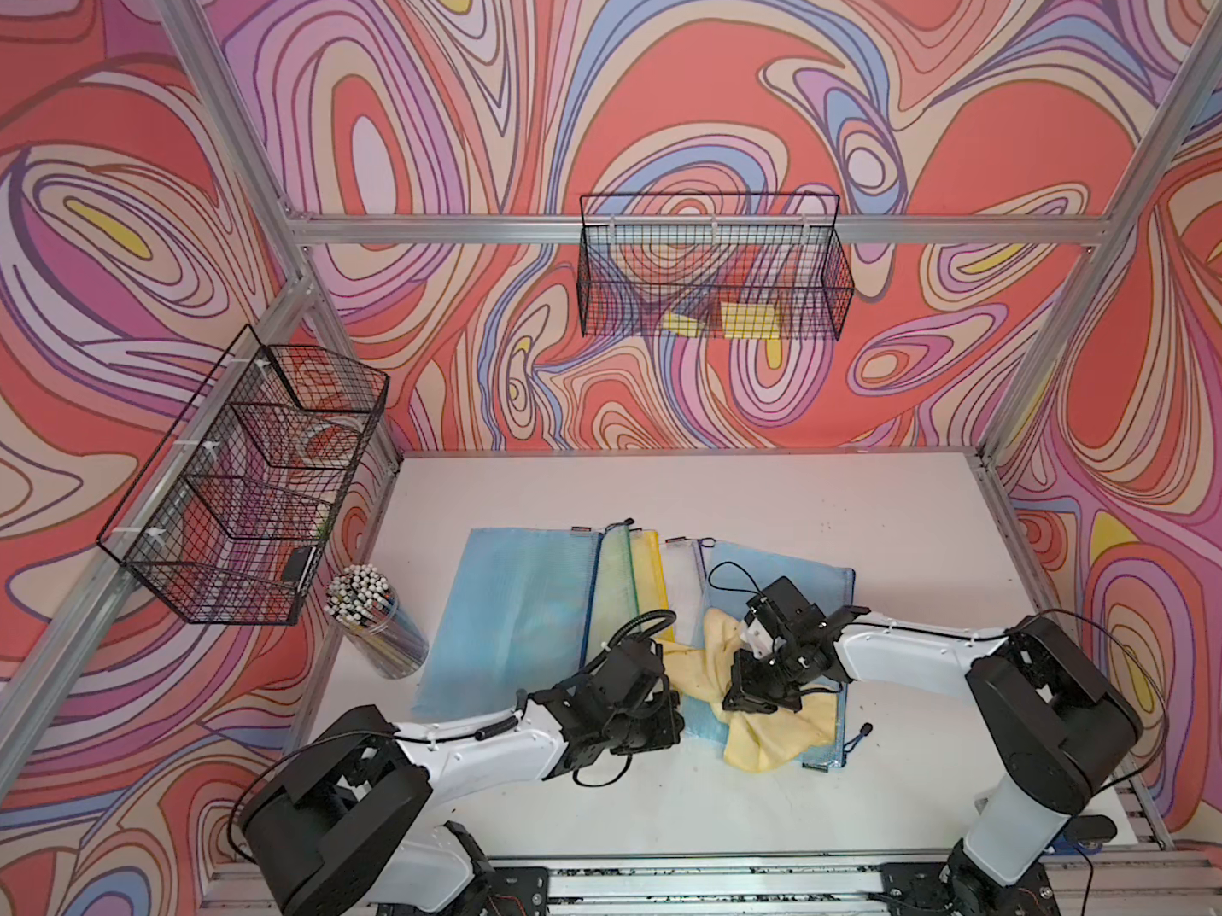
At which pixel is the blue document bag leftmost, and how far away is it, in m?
(517, 609), 1.013 m
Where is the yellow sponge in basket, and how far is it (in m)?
(751, 318), 0.932 m
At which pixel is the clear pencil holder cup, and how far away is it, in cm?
(362, 601), 80.9 cm
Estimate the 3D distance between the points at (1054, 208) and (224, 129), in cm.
113.0
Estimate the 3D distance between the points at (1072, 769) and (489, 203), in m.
0.954
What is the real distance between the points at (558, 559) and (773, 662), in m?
0.427
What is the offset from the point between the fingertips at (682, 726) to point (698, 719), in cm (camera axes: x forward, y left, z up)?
2.3, -2.4, 0.2
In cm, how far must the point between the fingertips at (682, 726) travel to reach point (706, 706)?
5.1
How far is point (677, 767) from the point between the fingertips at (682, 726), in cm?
5.6
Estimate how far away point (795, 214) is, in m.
0.920
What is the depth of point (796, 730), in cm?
84.1
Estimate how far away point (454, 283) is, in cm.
99.6
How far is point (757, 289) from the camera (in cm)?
102.7
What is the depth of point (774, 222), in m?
0.898
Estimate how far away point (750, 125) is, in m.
0.846
